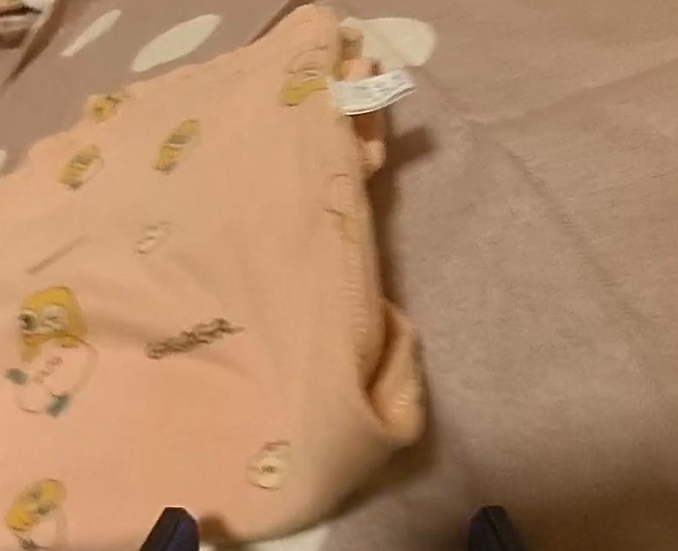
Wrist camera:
[request] What's the depth to point (15, 381)? Use a full sentence.
[reply] The distance from the camera to point (15, 381) is 17.3cm.
[request] How much distance separates the camera from point (138, 531)? Use a full sentence.
[reply] In camera coordinates, point (138, 531) has a depth of 12.1cm.
[request] Check whether the distance from the camera to point (586, 135) exceeds 7cm. Reply YES or NO.
[reply] YES
[request] Could you check which is nearer to the camera, point (336, 304) or point (47, 94)? Use a full sentence.
[reply] Comparing point (336, 304) and point (47, 94), the smaller distance from the camera belongs to point (336, 304).
[request] What is the Euclidean distance between point (586, 135) and point (155, 471)? Use a full sentence.
[reply] The Euclidean distance from point (586, 135) to point (155, 471) measures 16.1cm.
[request] Between point (467, 347) and point (15, 381), what's the distance? Use a full sentence.
[reply] The Euclidean distance from point (467, 347) to point (15, 381) measures 16.3cm.
[request] Next, the distance between point (47, 94) and point (336, 304). Use a full sentence.
[reply] As the crow flies, point (47, 94) to point (336, 304) is 37.9cm.
